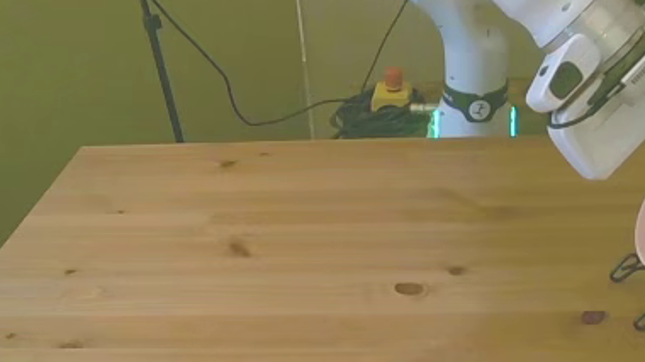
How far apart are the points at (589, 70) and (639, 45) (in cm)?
5.0
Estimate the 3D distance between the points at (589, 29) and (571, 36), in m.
0.016
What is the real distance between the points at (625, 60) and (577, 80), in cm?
4.6
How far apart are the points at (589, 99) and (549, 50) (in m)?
0.057
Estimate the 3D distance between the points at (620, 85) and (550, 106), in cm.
7.1
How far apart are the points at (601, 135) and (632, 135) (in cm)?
2.7
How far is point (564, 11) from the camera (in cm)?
57.9
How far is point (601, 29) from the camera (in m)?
0.576
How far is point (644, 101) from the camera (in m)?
0.606
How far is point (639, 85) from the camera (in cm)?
60.5
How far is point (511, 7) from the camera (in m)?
0.599
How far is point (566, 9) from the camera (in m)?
0.578
